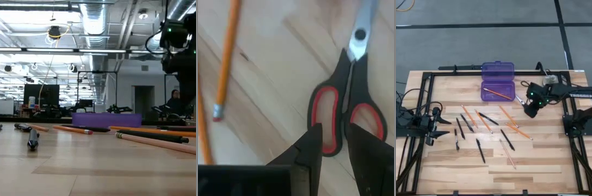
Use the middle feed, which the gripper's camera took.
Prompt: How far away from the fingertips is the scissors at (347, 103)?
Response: 2.5 in

